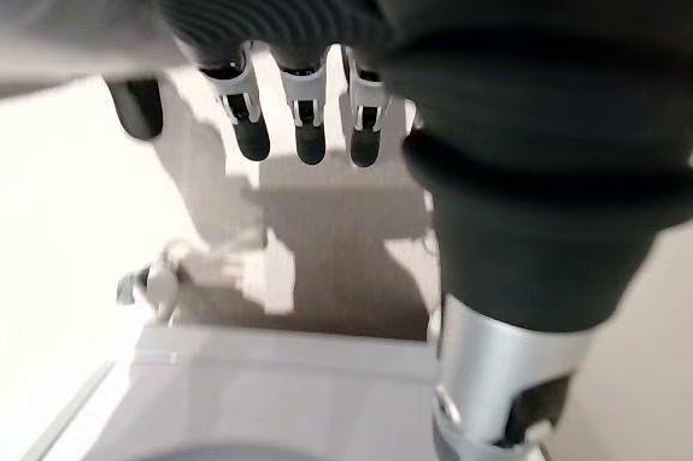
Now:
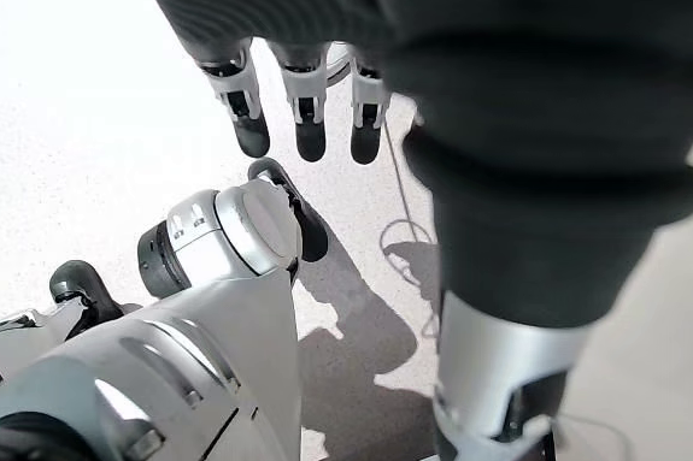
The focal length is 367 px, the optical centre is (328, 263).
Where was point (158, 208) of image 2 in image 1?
out of view
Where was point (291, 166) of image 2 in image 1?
out of view
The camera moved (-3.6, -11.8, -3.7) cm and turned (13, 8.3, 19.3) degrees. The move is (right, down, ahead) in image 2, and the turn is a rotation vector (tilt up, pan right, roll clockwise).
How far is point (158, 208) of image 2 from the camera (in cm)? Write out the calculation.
In image 1: out of view, so can't triangulate
Depth ~ 64.6 cm
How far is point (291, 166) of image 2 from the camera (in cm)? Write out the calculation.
In image 1: out of view, so can't triangulate
Depth ~ 68.7 cm
